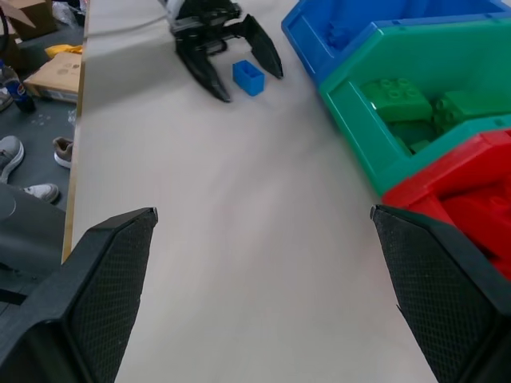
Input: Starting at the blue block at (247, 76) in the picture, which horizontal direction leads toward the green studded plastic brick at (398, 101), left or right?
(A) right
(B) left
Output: A
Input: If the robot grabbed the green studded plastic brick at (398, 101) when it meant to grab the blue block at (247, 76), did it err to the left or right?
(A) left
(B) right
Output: B
